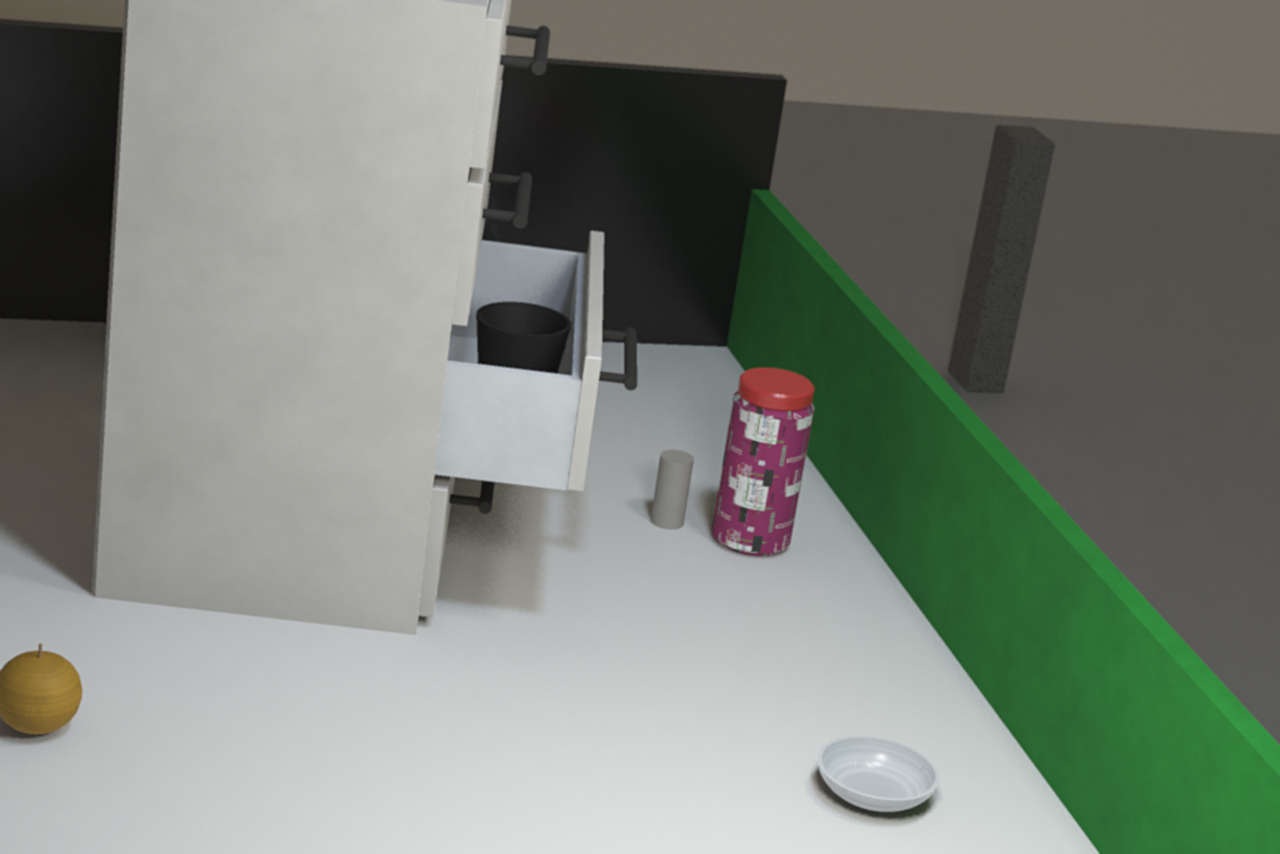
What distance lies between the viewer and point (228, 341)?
5.952 feet

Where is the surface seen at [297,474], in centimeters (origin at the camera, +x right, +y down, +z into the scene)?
(-26.1, 3.6, 185.6)

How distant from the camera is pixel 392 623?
1.905 meters

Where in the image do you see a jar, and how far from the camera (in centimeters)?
(763, 461), 208.9 centimeters

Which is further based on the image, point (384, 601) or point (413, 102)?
point (384, 601)

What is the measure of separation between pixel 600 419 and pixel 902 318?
284.8 centimetres

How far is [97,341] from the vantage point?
2.382m

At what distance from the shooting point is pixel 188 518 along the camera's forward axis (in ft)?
6.132

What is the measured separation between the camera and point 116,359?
5.967 feet

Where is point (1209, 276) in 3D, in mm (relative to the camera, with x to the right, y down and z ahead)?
(1342, -355, 5733)

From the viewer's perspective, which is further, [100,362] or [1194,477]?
[1194,477]

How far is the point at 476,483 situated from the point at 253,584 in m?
0.345

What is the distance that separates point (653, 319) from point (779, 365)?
19.0cm

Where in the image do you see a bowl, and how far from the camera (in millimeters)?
(877, 773), 1797 millimeters

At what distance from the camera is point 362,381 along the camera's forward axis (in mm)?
1827

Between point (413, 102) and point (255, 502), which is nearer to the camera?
point (413, 102)

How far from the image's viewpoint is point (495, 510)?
214.4 centimetres

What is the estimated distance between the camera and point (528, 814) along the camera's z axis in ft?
5.537

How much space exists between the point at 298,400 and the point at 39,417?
46.2 centimetres
